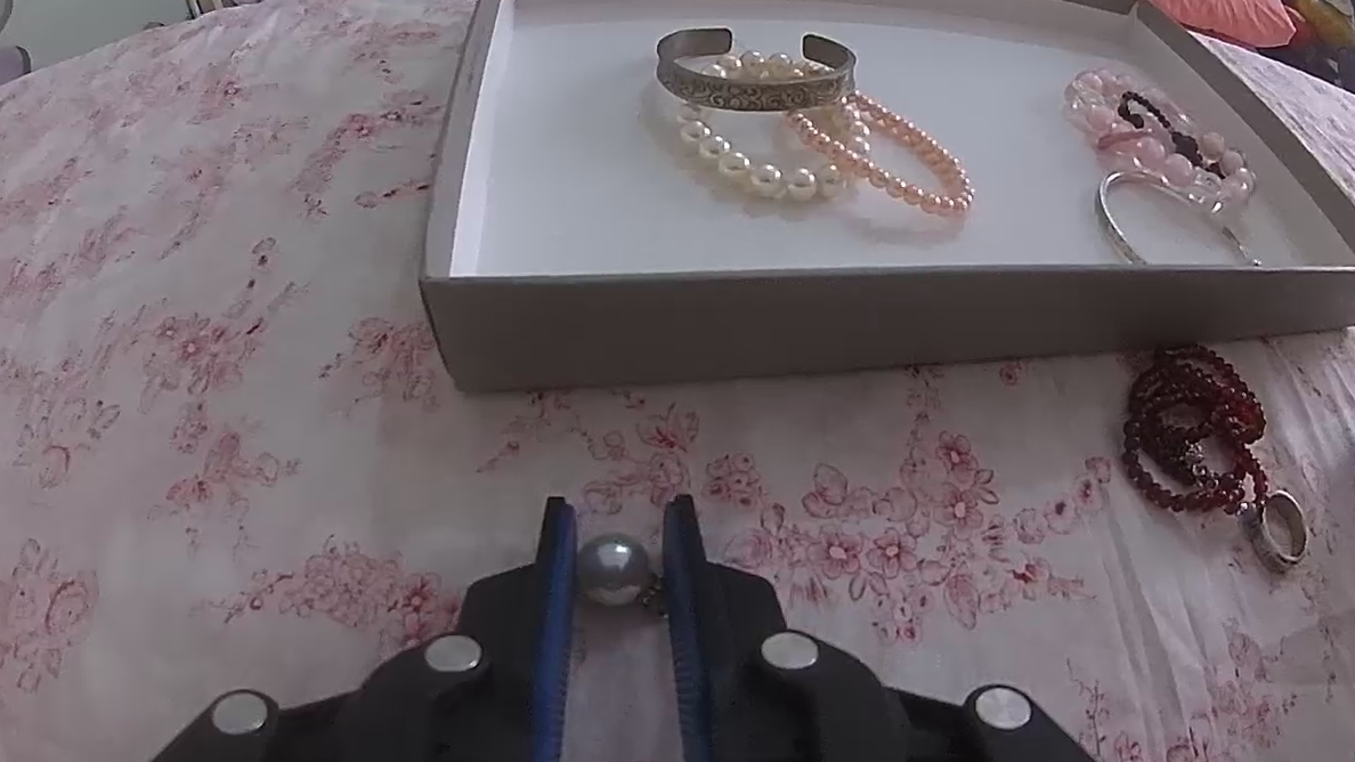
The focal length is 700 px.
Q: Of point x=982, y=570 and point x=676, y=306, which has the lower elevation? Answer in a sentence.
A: The one that's lower is point x=982, y=570.
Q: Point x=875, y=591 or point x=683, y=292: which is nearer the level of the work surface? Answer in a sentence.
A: Of point x=875, y=591 and point x=683, y=292, point x=875, y=591 is lower.
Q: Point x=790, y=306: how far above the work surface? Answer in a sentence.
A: Measured up from the work surface, point x=790, y=306 is at 27 mm.
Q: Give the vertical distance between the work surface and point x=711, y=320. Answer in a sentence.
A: Measured up from the work surface, point x=711, y=320 is at 24 mm.
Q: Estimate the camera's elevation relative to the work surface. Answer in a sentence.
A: The lens's height over the work surface is 124 mm.
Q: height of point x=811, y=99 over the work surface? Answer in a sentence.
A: Point x=811, y=99 is 16 mm above the work surface.
